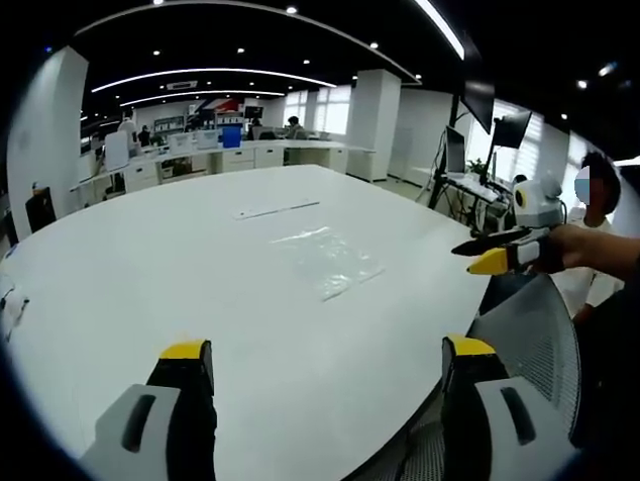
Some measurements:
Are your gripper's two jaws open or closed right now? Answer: They are open, with a wide gap between them.
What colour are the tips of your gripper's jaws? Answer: Yellow and black
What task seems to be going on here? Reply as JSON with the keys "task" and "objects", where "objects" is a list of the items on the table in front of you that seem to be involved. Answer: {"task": "handling a clear plastic bag on a table, perhaps to pick it up or put something in it", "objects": ["clear plastic bag", "thin straight strip"]}
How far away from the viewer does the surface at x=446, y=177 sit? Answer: ~84.0 centimeters
